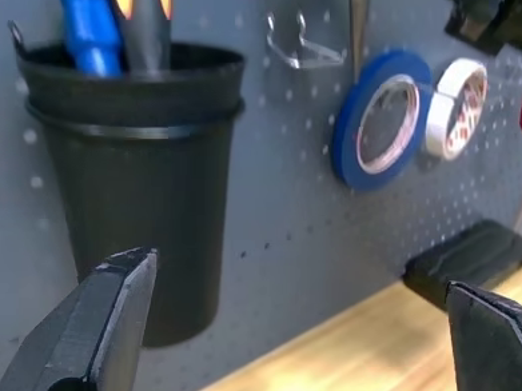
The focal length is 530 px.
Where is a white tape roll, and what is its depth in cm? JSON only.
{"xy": [463, 82], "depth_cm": 45.0}
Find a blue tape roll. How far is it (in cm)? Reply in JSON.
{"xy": [398, 68], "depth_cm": 39.7}
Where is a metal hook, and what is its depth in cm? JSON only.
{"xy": [323, 58], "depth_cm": 35.0}
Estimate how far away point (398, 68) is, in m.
0.40
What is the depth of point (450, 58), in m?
0.45
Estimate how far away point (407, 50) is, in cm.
40.4
